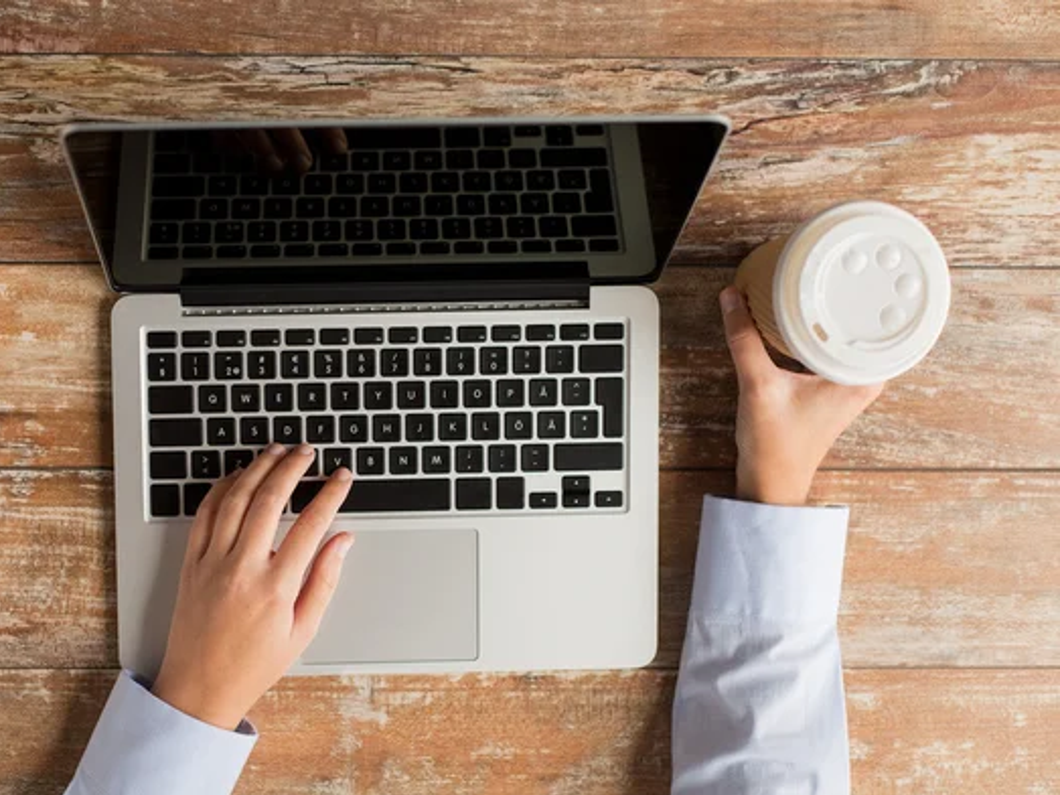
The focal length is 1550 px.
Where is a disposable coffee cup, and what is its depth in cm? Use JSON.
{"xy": [852, 293], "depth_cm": 79.1}
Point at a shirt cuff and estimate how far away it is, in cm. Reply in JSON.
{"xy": [769, 562], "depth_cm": 88.5}
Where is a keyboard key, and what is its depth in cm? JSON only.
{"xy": [386, 495], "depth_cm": 88.2}
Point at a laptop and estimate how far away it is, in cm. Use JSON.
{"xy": [404, 366], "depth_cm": 87.8}
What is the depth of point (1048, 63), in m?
0.894
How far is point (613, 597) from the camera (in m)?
0.894
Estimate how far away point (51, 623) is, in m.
0.910
